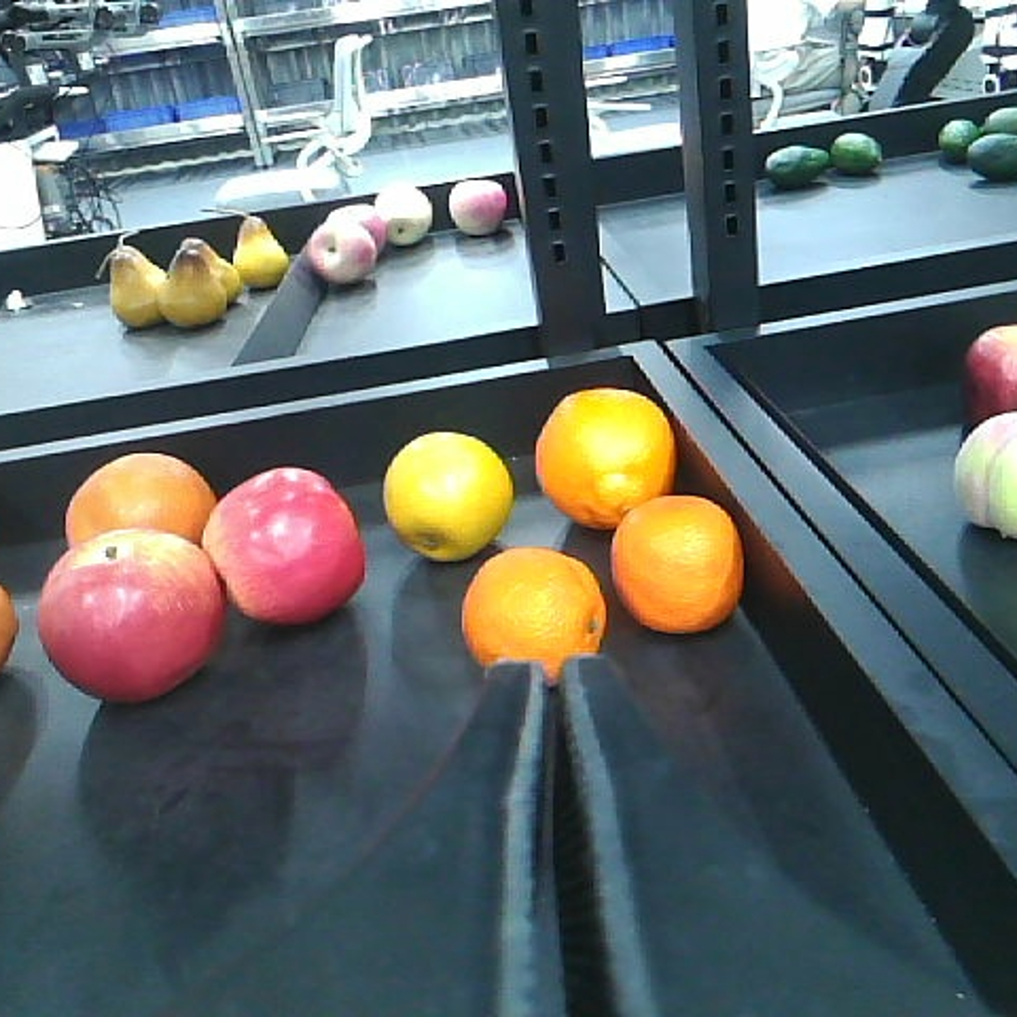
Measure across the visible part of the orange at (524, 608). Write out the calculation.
Physical size ≈ 7.4 cm
Endpoints: (467, 594), (604, 629)
Size in the image = √((604 - 467)² + (629 - 594)²) = 141 px
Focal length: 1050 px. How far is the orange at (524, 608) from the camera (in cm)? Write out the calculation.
Distance from the camera = focal length · physical size / size in the image = 1050 · 7.4 / 141 = 55.1 cm
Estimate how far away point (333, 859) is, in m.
0.47
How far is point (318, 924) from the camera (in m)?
0.07
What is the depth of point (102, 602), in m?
0.56
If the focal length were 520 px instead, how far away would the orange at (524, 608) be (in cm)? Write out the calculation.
Distance from the camera = focal length · physical size / size in the image = 520 · 7.4 / 141 = 27.3 cm
